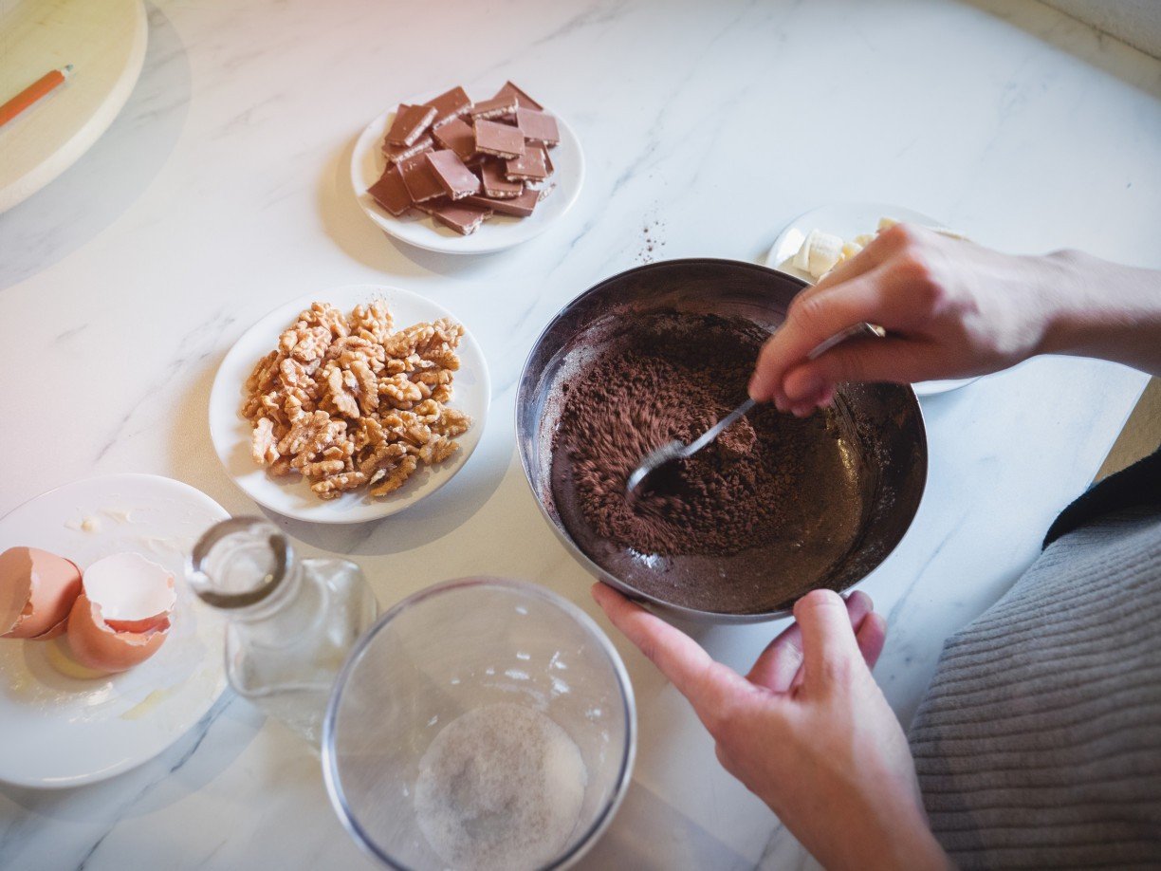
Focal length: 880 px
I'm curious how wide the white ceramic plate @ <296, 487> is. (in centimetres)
16.1
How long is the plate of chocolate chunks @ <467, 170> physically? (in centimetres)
16.0
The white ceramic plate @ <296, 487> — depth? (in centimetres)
49.1
